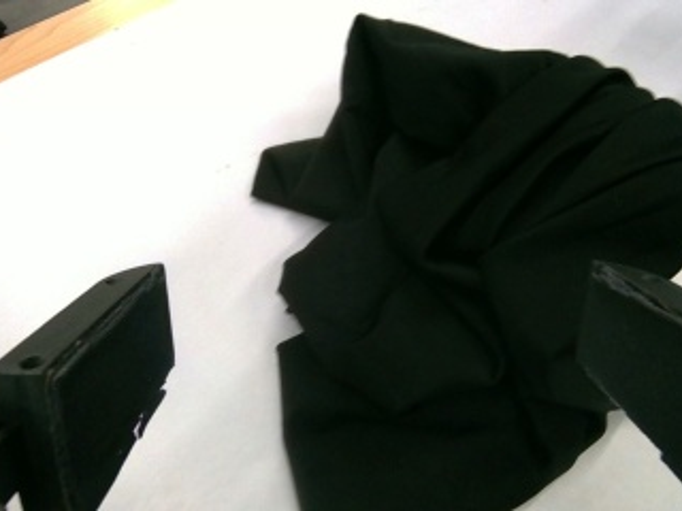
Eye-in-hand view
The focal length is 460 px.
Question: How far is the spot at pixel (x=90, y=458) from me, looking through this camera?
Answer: 0.066m

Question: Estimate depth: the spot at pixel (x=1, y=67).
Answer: 0.344m

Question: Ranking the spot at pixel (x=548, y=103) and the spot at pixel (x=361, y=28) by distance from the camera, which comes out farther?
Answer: the spot at pixel (x=361, y=28)

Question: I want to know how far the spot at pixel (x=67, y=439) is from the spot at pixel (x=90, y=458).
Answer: 0.007m

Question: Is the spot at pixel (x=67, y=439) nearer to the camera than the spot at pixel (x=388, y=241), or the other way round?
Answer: the spot at pixel (x=67, y=439)

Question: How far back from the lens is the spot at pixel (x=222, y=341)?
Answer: 0.203m

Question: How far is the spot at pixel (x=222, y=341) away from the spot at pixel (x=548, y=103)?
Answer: 0.159m

